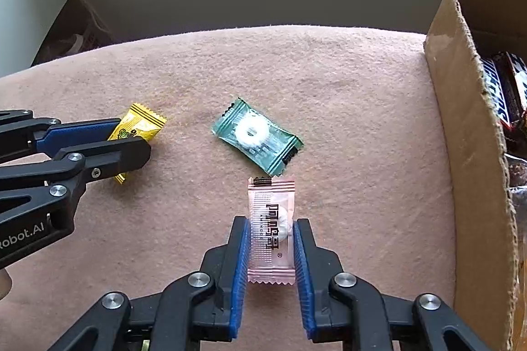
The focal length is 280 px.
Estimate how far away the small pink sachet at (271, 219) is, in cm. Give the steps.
Real size ≈ 4.9 cm
Edges: (271, 177), (271, 283)
Size in the image = 283 - 177 = 106 px
Distance = focal length · real size / size in the image = 280 · 4.9 / 106 = 12.9 cm
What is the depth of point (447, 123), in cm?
13.3
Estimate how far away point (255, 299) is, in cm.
12.9
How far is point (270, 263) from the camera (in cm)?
12.0
